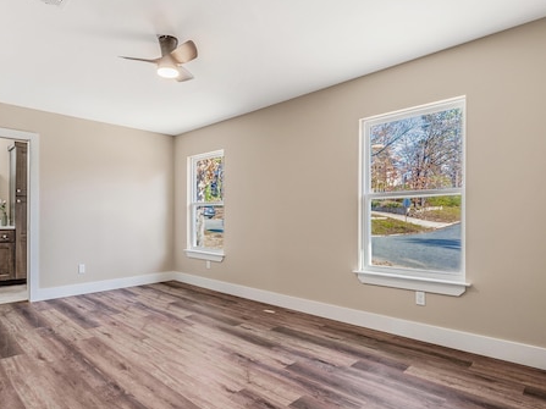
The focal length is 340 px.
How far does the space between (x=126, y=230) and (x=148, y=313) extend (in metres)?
1.86

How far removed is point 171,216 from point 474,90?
15.0 ft

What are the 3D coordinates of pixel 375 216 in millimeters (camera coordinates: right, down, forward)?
(1022, 132, 3638)

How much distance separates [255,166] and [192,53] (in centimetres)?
225

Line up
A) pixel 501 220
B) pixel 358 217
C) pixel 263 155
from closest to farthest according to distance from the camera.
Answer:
pixel 501 220 < pixel 358 217 < pixel 263 155

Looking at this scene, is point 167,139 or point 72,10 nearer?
point 72,10

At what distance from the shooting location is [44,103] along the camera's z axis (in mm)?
3987

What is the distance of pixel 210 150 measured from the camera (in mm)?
5282

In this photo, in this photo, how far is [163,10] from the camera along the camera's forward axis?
92.3 inches

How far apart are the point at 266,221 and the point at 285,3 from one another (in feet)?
8.71

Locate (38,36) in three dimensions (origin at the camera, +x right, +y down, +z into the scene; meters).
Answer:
(-1.86, -1.33, 2.52)

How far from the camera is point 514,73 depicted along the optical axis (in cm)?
289

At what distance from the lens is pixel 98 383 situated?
2.14 metres

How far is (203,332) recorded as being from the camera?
3226 millimetres

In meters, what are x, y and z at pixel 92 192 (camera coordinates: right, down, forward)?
(-2.70, -0.18, 4.76)

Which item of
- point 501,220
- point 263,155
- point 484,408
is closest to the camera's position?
point 484,408

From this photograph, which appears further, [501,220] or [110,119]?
[110,119]

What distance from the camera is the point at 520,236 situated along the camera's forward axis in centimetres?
283

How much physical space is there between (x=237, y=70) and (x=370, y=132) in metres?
1.50

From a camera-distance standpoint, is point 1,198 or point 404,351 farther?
point 1,198

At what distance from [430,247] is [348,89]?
1793mm

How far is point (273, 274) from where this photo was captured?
14.4 feet

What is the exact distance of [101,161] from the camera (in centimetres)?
488
